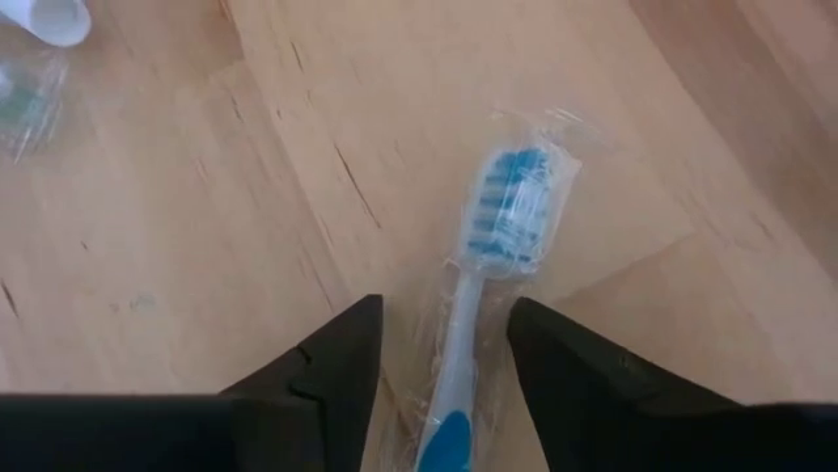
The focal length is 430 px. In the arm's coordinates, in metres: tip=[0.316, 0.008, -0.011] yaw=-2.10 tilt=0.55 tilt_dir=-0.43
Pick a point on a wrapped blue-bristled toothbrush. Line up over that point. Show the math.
Wrapped blue-bristled toothbrush: at (491, 249)
Spot straight below the gripper: (456, 312)
Error right in the image: about 0.009 m
Error up in the image: about 0.016 m
Image right, in the arm's axes = (cos(yaw), sin(yaw)) = (cos(-2.10), sin(-2.10)) = (-0.505, -0.863)
Image up, in the arm's axes = (-sin(yaw), cos(yaw)) = (0.863, -0.505)
Move = error right * image right + error up * image up = 0.009 * (-0.505, -0.863) + 0.016 * (0.863, -0.505) = (0.009, -0.016) m
Goal = tip + move = (0.316, 0.008) + (0.009, -0.016) = (0.325, -0.008) m
Distance to move = sqrt(0.009^2 + (-0.016)^2) = 0.018 m
Already lined up (within 0.02 m)? 0.018 < 0.02, so yes
